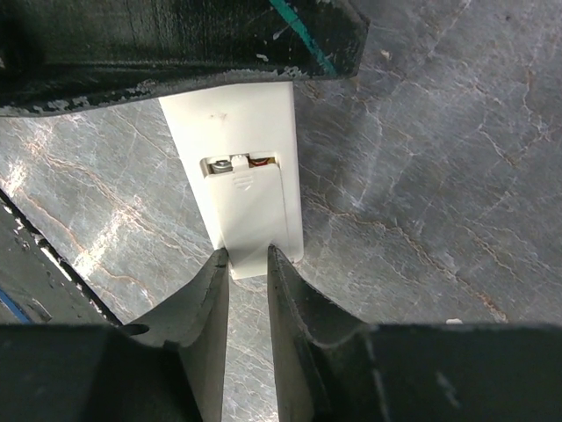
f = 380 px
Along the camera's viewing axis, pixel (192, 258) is 18.9 centimeters out.
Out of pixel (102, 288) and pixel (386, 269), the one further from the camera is pixel (102, 288).
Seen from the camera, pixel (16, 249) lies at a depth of 22.3 centimeters.
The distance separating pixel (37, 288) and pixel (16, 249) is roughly 2.8 centimeters.
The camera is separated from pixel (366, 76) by 14.2 centimeters.
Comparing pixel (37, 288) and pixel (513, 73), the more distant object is pixel (37, 288).
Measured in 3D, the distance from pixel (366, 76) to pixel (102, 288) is 18.0 centimeters.
